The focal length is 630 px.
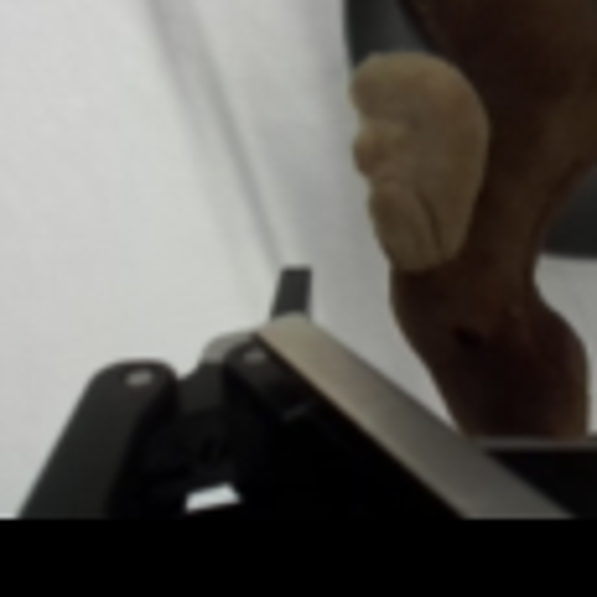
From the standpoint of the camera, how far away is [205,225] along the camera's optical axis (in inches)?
12.29

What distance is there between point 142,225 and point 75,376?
101 mm

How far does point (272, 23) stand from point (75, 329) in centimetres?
19.6

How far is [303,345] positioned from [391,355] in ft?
0.71

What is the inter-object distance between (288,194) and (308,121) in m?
0.04

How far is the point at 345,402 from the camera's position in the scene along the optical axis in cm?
9.2

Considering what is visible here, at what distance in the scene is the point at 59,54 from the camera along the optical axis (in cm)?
29.2

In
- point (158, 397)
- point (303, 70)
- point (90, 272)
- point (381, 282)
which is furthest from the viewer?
point (90, 272)

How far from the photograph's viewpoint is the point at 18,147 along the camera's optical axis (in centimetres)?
31.8

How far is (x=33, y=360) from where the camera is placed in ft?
1.22

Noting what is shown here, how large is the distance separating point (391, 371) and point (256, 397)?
0.744 feet

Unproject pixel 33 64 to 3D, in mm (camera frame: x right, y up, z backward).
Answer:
(-126, 112, -298)

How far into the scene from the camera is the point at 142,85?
0.29m

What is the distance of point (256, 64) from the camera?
0.27m

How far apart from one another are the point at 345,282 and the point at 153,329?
10.8 cm

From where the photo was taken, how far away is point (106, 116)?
0.984 ft

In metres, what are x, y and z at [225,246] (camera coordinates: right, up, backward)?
(-0.036, 0.026, -0.314)

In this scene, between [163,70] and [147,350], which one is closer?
[163,70]

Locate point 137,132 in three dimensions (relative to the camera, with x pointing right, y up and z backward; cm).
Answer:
(-7.7, 8.0, -30.0)

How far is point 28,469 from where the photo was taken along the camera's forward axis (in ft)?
1.33

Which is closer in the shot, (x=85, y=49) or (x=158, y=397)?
(x=158, y=397)

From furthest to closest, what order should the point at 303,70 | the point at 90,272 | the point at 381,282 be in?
1. the point at 90,272
2. the point at 381,282
3. the point at 303,70
